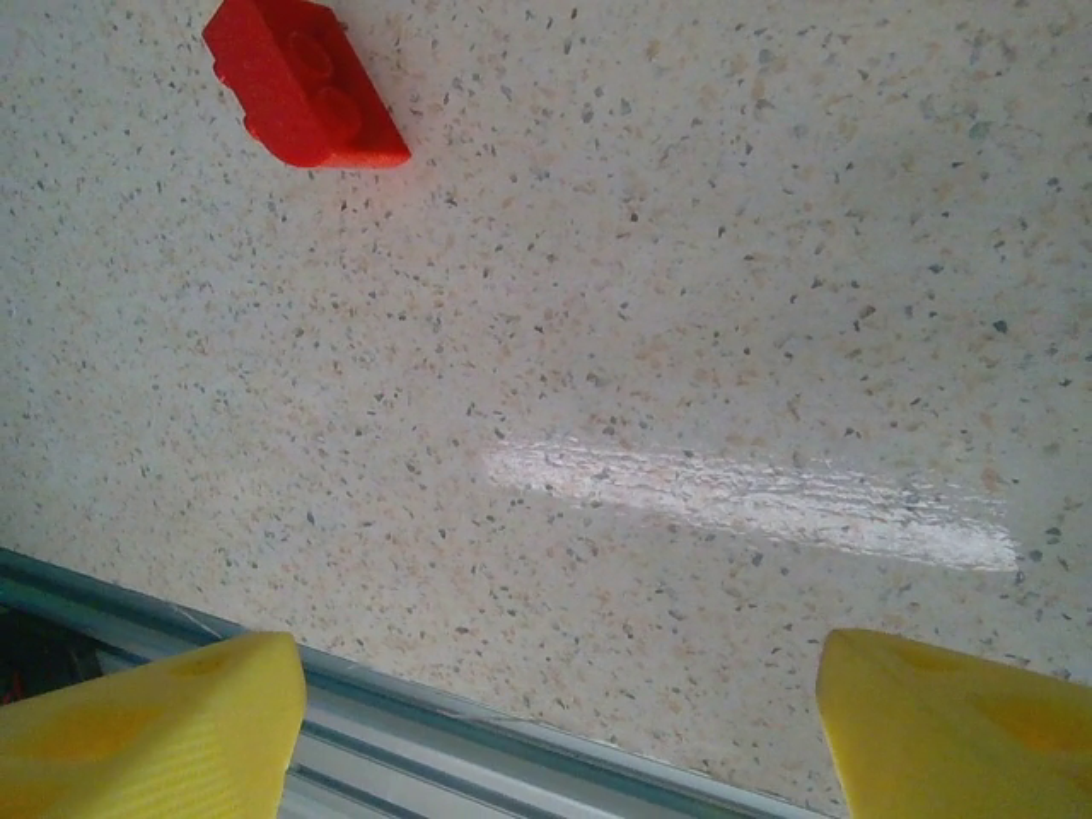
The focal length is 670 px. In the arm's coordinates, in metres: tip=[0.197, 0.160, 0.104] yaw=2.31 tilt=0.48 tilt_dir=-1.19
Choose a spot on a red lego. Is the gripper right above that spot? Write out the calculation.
Red lego: pixel (304, 87)
Spot straight below the gripper: (716, 451)
Error right in the picture ≈ -0.099 m
Error up in the picture ≈ 0.090 m
Picture right, in the arm's axes = (cos(yaw), sin(yaw)) = (cos(2.31), sin(2.31)) = (-0.674, 0.739)
Picture up, in the arm's axes = (-sin(yaw), cos(yaw)) = (-0.739, -0.674)
Move = error right * picture right + error up * picture up = -0.099 * (-0.674, 0.739) + 0.090 * (-0.739, -0.674) = (0.000, -0.134) m
Target = tip + move = (0.197, 0.160) + (0.000, -0.134) = (0.197, 0.026) m
Distance to move = sqrt(0.000^2 + (-0.134)^2) = 0.134 m
Lined up (within 0.02 m)? 0.134 >= 0.02, so no
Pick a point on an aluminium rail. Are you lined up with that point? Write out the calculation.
Aluminium rail: pixel (429, 743)
Spot straight below the gripper: (716, 451)
Error right in the picture ≈ -0.108 m
Error up in the picture ≈ -0.144 m
Picture right, in the arm's axes = (cos(yaw), sin(yaw)) = (cos(2.31), sin(2.31)) = (-0.674, 0.739)
Picture up, in the arm's axes = (-sin(yaw), cos(yaw)) = (-0.739, -0.674)
Move = error right * picture right + error up * picture up = -0.108 * (-0.674, 0.739) + (-0.144) * (-0.739, -0.674) = (0.179, 0.017) m
Target = tip + move = (0.197, 0.160) + (0.179, 0.017) = (0.376, 0.177) m
Distance to move = sqrt(0.179^2 + 0.017^2) = 0.180 m
Lined up (within 0.02 m)? 0.180 >= 0.02, so no
